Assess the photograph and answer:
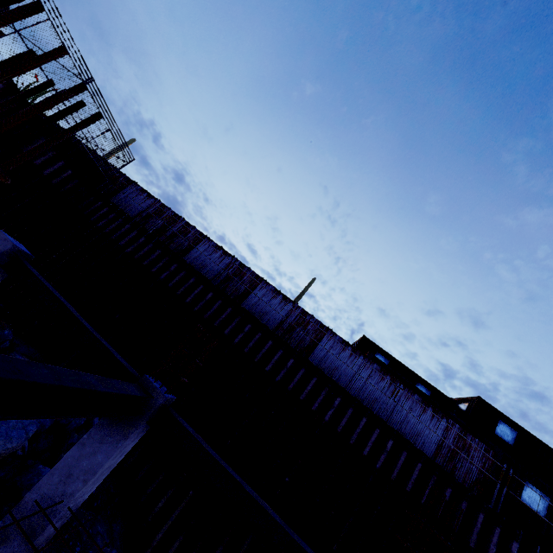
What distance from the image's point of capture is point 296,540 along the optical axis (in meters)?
4.27

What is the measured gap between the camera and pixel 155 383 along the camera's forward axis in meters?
5.16

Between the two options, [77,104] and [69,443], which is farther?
[69,443]

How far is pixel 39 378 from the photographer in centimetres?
246

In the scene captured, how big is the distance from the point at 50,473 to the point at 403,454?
29.7 feet

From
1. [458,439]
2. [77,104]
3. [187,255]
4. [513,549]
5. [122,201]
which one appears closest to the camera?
[77,104]

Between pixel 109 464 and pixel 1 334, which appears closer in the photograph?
pixel 109 464

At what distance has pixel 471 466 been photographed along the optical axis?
1076 cm

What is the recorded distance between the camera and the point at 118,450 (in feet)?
15.2

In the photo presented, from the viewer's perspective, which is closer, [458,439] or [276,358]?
[276,358]

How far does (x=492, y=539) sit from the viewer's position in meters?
7.88

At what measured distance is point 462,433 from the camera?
11.2 metres

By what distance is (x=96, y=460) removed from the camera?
450 centimetres

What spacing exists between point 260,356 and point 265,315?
133 inches

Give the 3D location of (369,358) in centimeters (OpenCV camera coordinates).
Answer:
(418, 367, 1244)

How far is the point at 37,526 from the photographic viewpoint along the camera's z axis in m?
4.11

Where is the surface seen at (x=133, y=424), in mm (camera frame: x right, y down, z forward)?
(-2451, 2539, 4738)

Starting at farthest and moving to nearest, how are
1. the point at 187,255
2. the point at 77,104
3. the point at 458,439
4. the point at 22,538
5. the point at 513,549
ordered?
the point at 187,255
the point at 458,439
the point at 513,549
the point at 22,538
the point at 77,104

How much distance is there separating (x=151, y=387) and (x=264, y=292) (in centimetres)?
887

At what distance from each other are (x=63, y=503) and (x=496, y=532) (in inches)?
433

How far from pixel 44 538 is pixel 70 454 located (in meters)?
1.21

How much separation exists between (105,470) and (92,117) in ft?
18.3

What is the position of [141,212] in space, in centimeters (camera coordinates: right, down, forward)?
(-757, -360, 1548)
